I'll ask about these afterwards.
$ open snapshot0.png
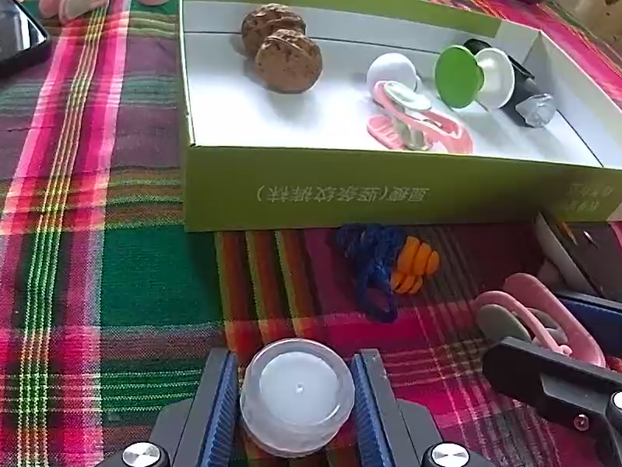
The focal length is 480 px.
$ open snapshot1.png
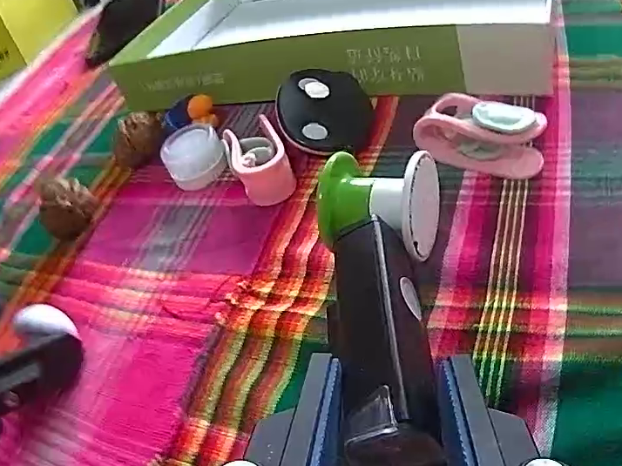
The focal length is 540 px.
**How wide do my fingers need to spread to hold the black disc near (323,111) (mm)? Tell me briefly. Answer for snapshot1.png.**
The estimated width of the black disc near (323,111) is 42 mm.

